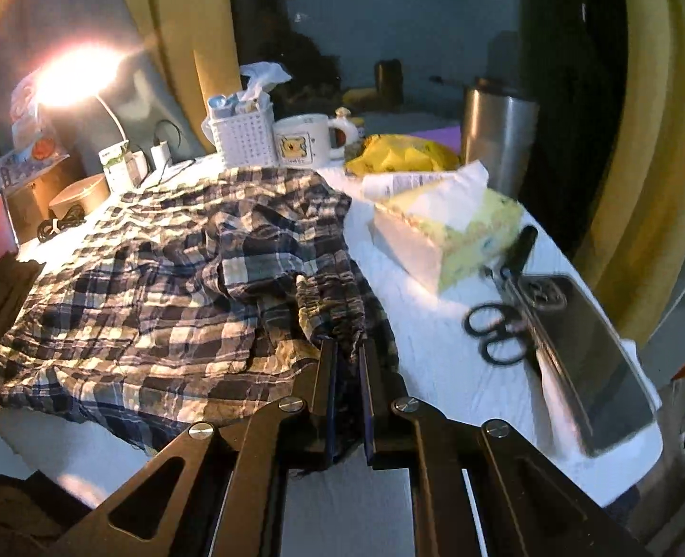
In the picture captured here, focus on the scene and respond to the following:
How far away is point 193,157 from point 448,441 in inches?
25.79

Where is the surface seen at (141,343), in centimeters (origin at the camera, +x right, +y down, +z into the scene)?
(-16.4, 5.3, 19.7)

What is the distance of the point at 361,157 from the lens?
1.196 ft

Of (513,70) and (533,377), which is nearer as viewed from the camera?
(533,377)

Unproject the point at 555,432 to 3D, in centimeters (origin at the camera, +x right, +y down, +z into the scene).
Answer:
(13.4, 9.8, 13.1)

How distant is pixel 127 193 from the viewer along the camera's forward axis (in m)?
0.474

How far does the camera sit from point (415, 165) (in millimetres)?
338

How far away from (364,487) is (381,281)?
0.565ft

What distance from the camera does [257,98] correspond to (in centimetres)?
40.3

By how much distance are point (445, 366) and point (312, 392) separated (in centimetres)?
13.7

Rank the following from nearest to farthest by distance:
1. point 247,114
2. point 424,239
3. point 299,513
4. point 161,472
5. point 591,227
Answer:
point 161,472, point 299,513, point 424,239, point 247,114, point 591,227

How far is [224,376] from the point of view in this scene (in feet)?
0.564

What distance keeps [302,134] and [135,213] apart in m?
0.312

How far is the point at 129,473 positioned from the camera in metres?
0.134

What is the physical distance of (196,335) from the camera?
199 millimetres

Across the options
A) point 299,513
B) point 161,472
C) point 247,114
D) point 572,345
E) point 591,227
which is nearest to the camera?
point 161,472

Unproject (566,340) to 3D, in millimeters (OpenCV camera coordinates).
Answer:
(159, 45, 161)

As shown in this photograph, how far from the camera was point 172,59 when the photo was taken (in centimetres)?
37.1

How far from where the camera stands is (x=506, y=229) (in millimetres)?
238

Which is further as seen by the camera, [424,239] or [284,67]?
[284,67]

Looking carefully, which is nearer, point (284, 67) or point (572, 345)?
point (572, 345)

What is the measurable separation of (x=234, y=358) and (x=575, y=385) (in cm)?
22.7

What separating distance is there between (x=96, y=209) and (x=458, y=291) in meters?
0.718
